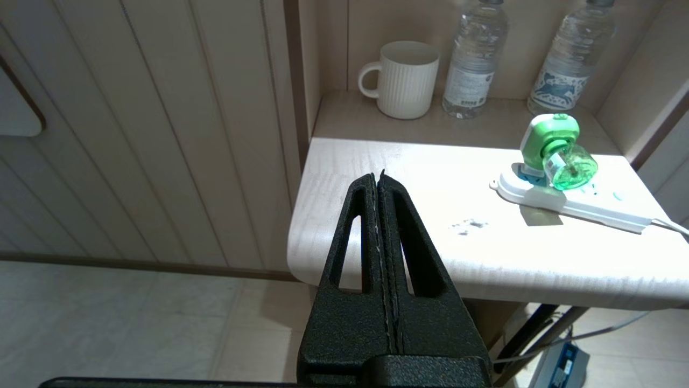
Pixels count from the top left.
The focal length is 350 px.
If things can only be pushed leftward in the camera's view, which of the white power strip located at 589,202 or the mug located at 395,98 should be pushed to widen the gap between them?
the mug
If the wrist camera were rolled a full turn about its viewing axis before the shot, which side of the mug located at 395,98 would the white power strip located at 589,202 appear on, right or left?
right
